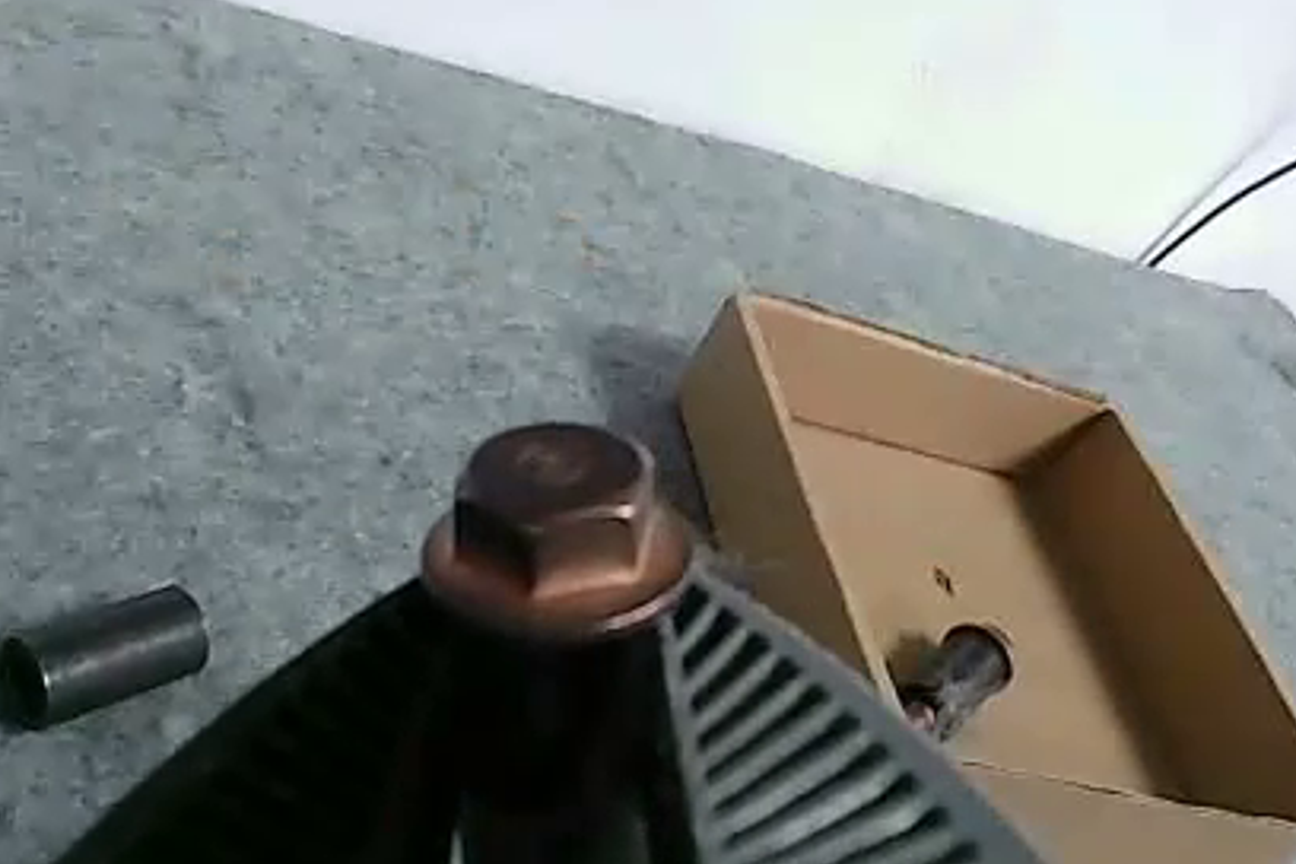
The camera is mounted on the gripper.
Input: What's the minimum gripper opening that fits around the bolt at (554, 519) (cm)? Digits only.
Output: 2
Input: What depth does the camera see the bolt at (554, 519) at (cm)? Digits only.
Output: 11
